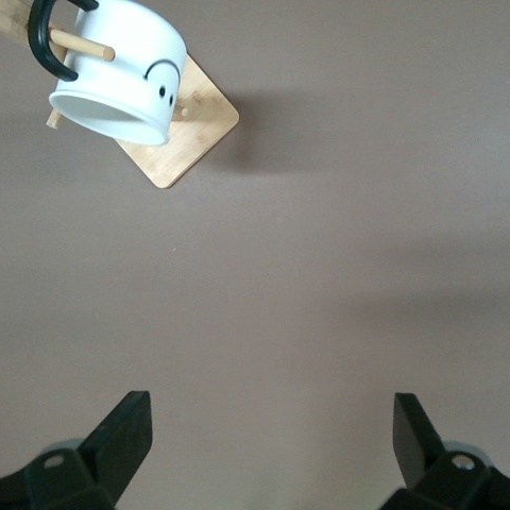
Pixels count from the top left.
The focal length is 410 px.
What is the forward (approach-axis) distance from the jaw tips to the black handle at (x=38, y=45)? Roughly is fine. Answer: The approach-axis offset between the TCP and the black handle at (x=38, y=45) is 0.12 m.
Distance from the end of the fingers to the white cup at (x=123, y=98), please. Roughly is fine. Answer: The white cup at (x=123, y=98) lies roughly 0.26 m from the fingertips.
How far vertically does the black handle at (x=38, y=45) sit from the gripper's forward line, in the gripper's own frame? Roughly is fine. Answer: To line the gripper up with the black handle at (x=38, y=45) in its own frame, it must move 0.19 m up.
Side offset from my fingertips to the black handle at (x=38, y=45)? Roughly is fine. Answer: The lateral shift required before the jaws line up with the black handle at (x=38, y=45) is 0.16 m to the left.
